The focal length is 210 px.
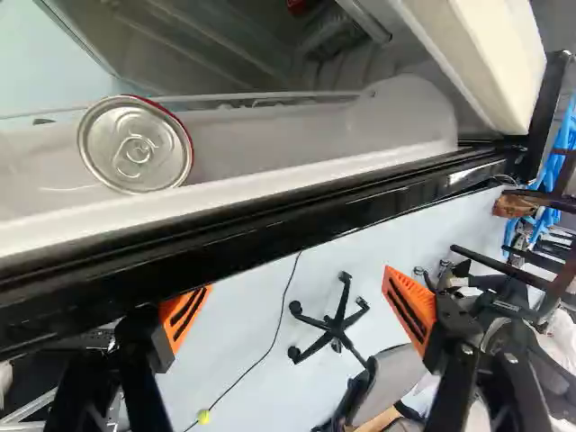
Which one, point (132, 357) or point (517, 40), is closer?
point (132, 357)

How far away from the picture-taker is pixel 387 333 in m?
2.00

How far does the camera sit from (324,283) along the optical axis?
134.1cm

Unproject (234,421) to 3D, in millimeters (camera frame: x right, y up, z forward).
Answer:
(-399, -1273, 1370)

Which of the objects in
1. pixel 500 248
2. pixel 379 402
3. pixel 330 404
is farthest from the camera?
pixel 500 248

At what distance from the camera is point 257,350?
1.26m

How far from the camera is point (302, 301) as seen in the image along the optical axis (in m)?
1.30

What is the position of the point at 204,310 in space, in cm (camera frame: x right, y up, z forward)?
(-42.6, -40.2, 100.2)

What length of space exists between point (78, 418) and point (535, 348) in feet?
6.92

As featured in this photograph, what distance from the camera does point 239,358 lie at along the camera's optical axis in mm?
1216

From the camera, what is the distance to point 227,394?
4.145 feet

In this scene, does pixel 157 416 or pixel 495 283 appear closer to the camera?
pixel 157 416

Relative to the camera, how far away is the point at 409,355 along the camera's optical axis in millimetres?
971

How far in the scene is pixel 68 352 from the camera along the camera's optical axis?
473 mm

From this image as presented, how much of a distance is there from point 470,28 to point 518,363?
0.546ft

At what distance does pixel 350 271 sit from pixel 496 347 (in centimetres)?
113.5

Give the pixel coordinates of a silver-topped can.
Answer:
(135, 146)

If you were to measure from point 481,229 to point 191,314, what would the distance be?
287.5cm
